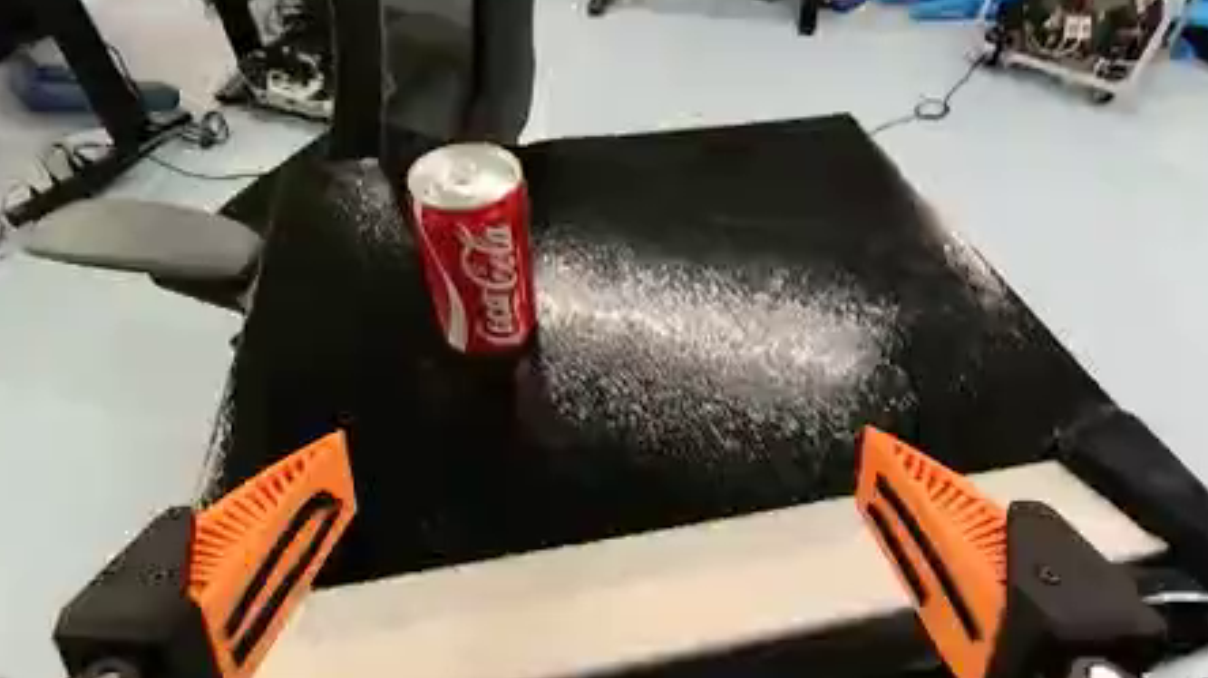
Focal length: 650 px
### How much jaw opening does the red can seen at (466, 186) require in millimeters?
58

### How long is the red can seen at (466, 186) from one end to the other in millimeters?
124

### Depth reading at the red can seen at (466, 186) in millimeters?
326

